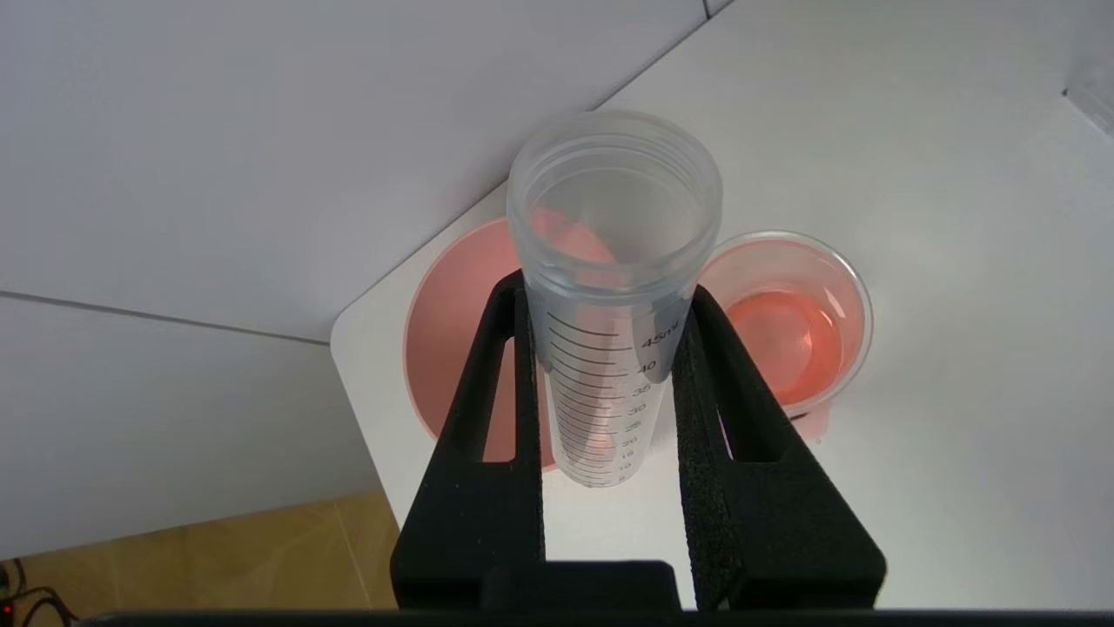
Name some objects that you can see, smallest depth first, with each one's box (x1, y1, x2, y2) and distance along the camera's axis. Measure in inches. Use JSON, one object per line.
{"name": "clear plastic cup", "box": [700, 231, 873, 425], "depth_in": 13.1}
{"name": "pink plate", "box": [404, 219, 555, 469], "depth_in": 14.4}

